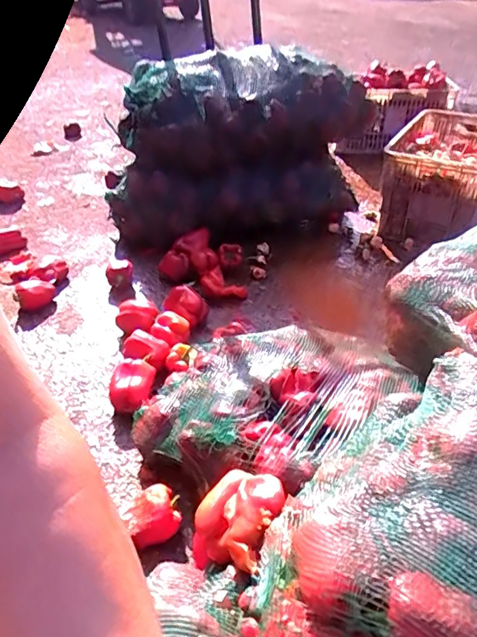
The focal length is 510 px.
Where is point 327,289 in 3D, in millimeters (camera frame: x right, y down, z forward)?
(257, -84, 1464)

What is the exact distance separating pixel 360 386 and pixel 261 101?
947 millimetres

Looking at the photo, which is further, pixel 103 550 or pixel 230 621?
pixel 230 621

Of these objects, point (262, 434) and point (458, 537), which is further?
point (262, 434)

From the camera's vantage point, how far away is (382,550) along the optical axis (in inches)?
21.62

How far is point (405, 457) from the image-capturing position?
0.64m

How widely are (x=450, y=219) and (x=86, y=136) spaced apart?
179.2 centimetres

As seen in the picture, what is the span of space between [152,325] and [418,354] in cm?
60.3

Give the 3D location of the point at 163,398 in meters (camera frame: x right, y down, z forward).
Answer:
(-0.147, 0.158, 0.998)

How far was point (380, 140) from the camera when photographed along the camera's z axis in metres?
2.27

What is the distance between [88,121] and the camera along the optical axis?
2.64 meters

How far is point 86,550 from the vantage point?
26.0 cm

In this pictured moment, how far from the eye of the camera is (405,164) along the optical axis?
1512 mm

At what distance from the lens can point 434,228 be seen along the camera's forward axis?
149.8cm

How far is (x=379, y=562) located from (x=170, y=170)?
1249mm

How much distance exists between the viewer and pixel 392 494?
60.0 centimetres

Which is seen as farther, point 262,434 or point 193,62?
point 193,62

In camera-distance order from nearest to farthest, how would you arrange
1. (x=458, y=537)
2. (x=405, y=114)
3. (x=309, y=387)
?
1. (x=458, y=537)
2. (x=309, y=387)
3. (x=405, y=114)

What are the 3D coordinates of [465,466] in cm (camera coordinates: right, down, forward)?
(26.3, 17.2, 58.8)

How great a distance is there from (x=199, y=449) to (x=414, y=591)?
421mm

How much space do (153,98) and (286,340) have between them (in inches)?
34.76

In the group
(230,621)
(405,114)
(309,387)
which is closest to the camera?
(230,621)

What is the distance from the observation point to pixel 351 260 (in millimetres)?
1569
